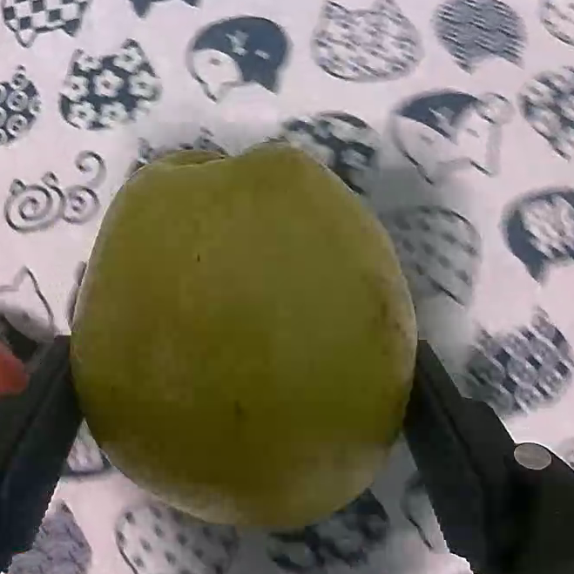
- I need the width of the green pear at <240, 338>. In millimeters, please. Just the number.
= 64
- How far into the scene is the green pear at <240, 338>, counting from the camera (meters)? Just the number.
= 0.080
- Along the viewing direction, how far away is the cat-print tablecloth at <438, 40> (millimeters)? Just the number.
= 202
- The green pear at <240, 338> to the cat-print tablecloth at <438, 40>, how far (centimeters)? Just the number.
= 17.2
